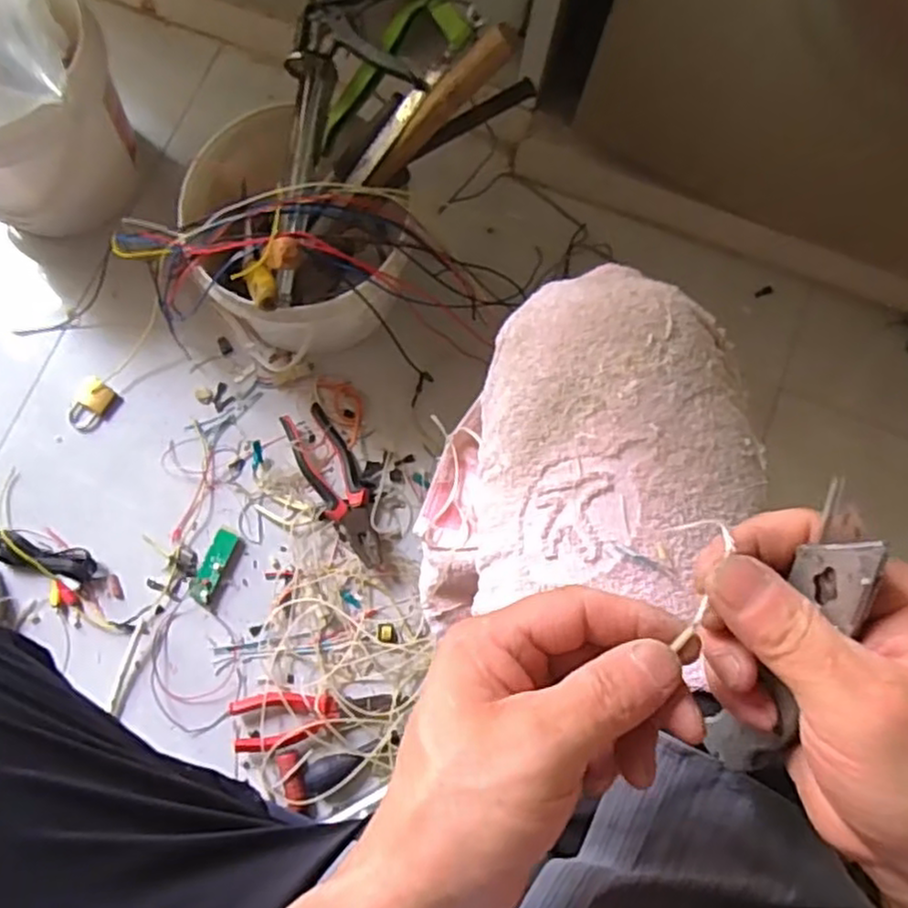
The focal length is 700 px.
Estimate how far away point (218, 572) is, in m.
0.777
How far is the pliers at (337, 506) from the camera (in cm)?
78.5
